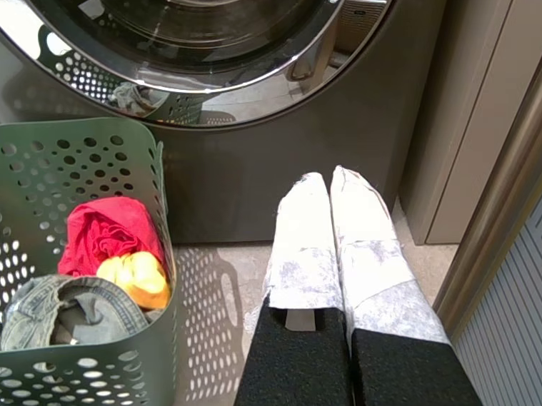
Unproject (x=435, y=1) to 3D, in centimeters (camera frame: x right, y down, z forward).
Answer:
(21.1, -25.8, 57.8)

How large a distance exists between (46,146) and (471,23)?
2.043 ft

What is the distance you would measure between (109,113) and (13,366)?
364mm

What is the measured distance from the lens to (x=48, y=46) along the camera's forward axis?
23.05 inches

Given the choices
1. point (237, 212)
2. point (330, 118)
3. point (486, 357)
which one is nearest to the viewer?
point (486, 357)

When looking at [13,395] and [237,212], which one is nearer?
[13,395]

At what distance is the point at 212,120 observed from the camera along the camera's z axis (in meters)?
0.66

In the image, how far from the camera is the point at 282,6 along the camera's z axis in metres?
0.57

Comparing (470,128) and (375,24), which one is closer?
(375,24)

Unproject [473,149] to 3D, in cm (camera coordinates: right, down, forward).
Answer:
(31.9, -8.5, 71.6)

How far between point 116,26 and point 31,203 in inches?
12.55

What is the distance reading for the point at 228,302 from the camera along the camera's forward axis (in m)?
0.81

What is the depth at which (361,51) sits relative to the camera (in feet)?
1.98

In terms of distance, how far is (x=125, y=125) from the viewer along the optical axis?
2.197 ft

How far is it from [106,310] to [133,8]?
388mm

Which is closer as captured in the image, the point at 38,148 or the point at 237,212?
the point at 38,148

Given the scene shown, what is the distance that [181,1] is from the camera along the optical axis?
1.839 ft

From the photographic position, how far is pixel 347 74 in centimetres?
63.3

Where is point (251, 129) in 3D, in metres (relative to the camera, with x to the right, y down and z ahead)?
(-0.029, -0.110, 0.689)

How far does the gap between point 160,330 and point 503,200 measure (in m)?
0.35

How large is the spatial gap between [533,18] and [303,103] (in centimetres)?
31.3

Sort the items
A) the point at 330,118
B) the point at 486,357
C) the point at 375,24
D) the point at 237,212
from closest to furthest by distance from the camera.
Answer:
the point at 486,357 → the point at 375,24 → the point at 330,118 → the point at 237,212

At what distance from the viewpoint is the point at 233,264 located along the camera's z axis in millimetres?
863
